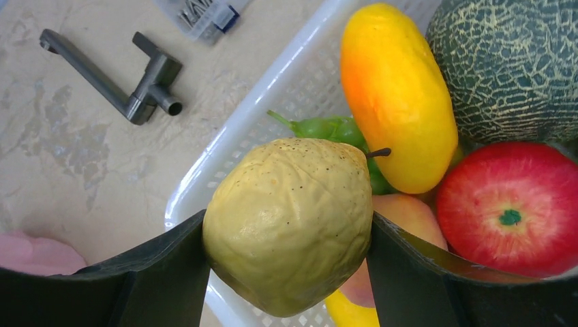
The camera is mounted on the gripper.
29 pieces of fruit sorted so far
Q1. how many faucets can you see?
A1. just one

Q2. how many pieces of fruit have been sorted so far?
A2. 29 pieces

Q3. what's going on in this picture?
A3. a gripper is holding a yellowish fruit with a dark stem over a white basket of colorful fruit, with a grey faucet lying on the surface nearby.

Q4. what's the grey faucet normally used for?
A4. running water

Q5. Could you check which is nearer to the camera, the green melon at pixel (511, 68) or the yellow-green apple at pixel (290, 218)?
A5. the yellow-green apple

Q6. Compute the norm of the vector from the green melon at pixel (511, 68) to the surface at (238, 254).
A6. 156 mm

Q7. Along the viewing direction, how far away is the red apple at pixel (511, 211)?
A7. 146 mm

